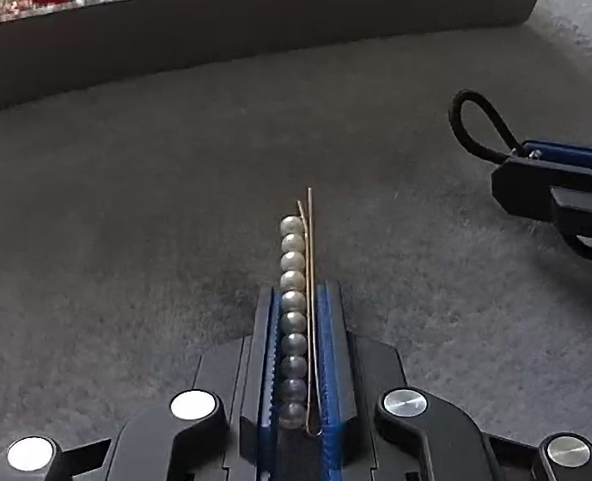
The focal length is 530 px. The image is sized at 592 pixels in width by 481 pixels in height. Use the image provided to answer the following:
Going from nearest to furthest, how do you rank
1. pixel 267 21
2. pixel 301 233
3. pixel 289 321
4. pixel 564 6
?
1. pixel 289 321
2. pixel 301 233
3. pixel 267 21
4. pixel 564 6

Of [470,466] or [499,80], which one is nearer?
[470,466]

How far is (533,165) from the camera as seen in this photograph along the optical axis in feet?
0.461

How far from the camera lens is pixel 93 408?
0.109 meters

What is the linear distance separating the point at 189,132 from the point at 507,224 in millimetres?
108

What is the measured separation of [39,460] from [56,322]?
6.0 centimetres

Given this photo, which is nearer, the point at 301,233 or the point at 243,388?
the point at 243,388

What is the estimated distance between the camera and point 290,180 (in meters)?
0.161

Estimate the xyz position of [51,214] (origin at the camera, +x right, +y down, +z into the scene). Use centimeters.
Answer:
(-7.1, -0.6, 14.3)

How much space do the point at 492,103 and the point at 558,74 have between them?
2.19 inches

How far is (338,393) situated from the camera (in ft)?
0.284

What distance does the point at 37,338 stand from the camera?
11.8 centimetres

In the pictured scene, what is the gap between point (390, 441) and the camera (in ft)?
0.258

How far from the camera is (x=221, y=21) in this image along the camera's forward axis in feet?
0.594

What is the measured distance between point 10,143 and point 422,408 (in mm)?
150

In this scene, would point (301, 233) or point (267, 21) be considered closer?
point (301, 233)

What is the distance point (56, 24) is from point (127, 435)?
0.139m

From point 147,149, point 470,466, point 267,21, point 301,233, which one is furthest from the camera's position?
point 267,21

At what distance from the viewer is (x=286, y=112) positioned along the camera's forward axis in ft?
0.593

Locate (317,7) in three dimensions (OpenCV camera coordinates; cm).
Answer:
(0.8, -9.1, 19.3)

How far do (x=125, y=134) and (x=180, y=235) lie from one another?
0.047m

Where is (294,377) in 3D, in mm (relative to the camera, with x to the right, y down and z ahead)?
(0, 29, 108)

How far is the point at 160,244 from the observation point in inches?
5.56
